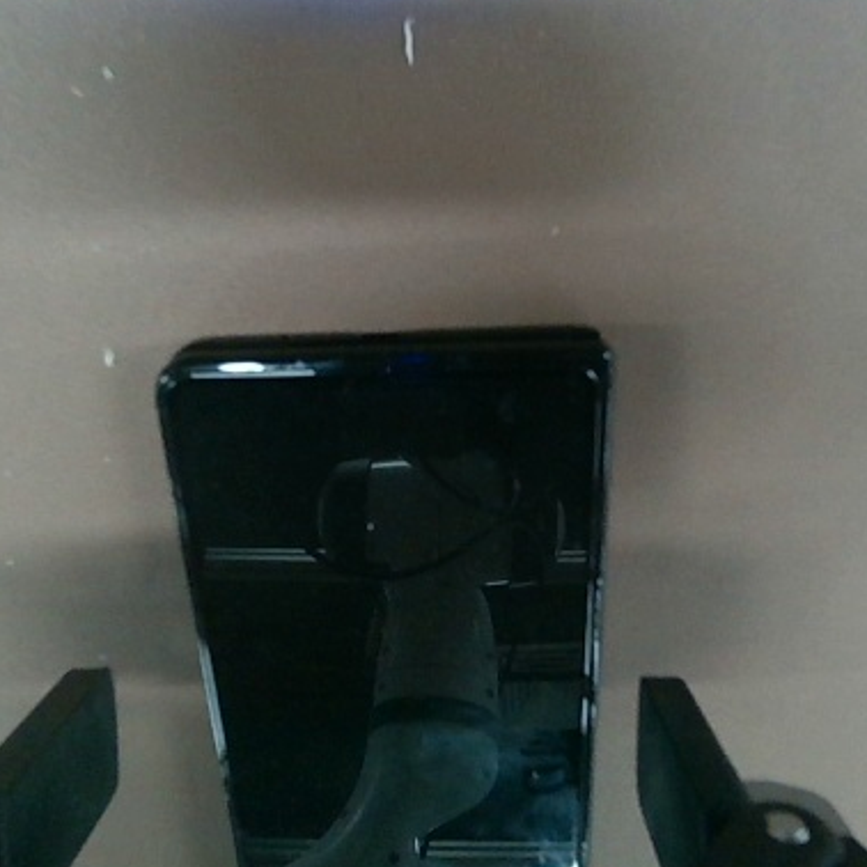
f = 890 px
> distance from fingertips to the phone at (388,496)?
4.5 centimeters
